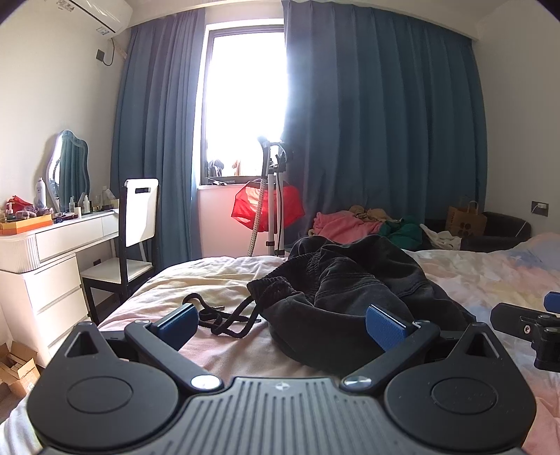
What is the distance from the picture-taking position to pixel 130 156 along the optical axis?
1804mm

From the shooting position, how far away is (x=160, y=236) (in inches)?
73.68

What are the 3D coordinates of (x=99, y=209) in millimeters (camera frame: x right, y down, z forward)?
(-1269, -238, 1480)

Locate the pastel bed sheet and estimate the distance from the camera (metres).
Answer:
(490, 277), 0.655 metres

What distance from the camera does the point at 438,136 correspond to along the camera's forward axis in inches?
66.05

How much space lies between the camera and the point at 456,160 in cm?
171.3

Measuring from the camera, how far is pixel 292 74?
1.634 m

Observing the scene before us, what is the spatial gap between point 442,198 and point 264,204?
4.625 ft

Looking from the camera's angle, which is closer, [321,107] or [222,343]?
[222,343]

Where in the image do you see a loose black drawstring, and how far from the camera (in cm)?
(224, 319), 47.1 cm

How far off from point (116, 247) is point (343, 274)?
2.029 m

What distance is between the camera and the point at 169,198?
1.825 meters

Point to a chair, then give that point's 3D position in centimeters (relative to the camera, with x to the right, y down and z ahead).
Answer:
[137, 224], at (-84.1, -11.1, 133.9)

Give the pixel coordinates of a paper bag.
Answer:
[466,219]

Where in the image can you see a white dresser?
(46, 259)

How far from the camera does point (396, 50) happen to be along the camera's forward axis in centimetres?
151.2

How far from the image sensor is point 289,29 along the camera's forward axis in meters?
1.532

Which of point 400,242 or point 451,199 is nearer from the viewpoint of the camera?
point 400,242

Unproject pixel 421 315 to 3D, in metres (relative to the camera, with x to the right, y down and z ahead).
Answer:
(0.210, 0.109, 0.349)

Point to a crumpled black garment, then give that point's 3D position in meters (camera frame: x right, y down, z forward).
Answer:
[354, 291], at (0.118, 0.079, 0.422)

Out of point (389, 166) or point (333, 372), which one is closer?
point (333, 372)

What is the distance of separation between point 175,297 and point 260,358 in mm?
278

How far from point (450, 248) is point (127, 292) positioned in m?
1.935
